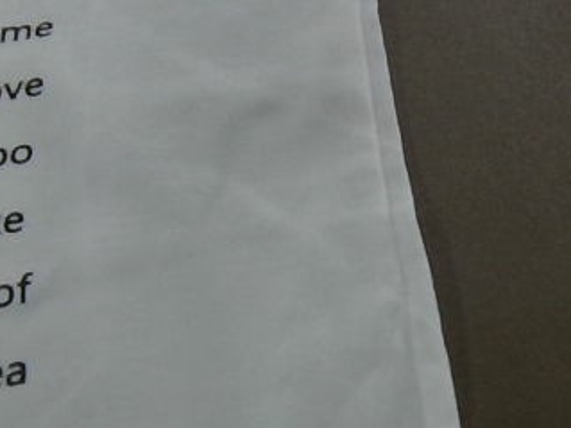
[INFO] depth reading for the spot at pixel 493,409 (m): 0.194
[INFO] range the spot at pixel 530,85 to the spot at pixel 493,409 (m): 0.096
[INFO] 3D dist the spot at pixel 208,181 to the spot at pixel 70,83 (m): 0.058
[INFO] the spot at pixel 552,70 z-depth (m): 0.235
[INFO] depth gap the spot at pixel 79,33 vs the spot at pixel 530,85 (m): 0.037
[INFO] viewer distance to the spot at pixel 507,412 (m): 0.193
[INFO] 3D dist the spot at pixel 552,70 to the spot at pixel 79,33 (m): 0.145
[INFO] sensor-to-spot at pixel 70,83 distance (m): 0.262
